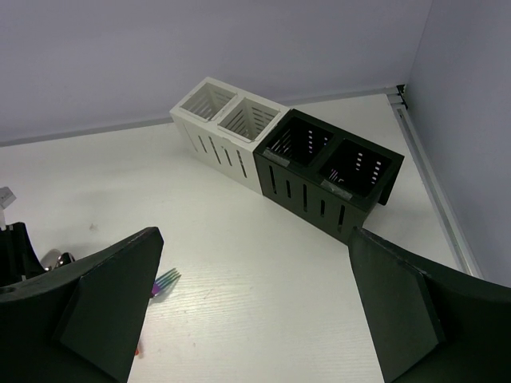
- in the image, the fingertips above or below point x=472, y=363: above
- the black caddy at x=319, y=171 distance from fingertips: 31cm
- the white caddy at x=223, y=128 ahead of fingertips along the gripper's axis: 33cm
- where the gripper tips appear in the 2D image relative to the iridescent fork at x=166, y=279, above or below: above
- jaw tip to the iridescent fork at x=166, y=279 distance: 41cm
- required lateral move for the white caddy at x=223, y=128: left
